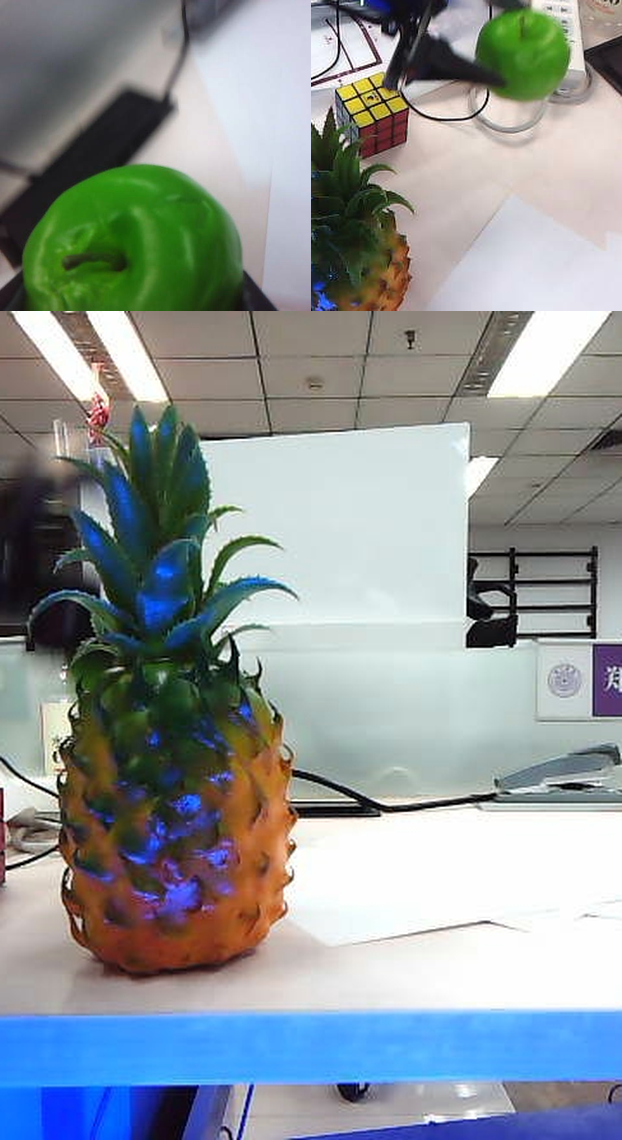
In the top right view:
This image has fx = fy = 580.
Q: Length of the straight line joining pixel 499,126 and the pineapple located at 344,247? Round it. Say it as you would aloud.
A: Thirty centimetres.
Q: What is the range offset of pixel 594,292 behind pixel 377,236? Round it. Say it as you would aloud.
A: Sixteen centimetres.
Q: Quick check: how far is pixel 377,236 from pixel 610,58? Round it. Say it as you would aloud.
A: Forty-four centimetres.
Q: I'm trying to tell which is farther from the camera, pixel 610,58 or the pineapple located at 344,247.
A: Pixel 610,58.
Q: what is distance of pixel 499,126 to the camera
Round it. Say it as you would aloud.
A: Sixty-four centimetres.
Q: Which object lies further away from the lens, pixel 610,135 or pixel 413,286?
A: Pixel 610,135.
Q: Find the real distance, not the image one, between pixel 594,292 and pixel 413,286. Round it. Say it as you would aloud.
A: Sixteen centimetres.
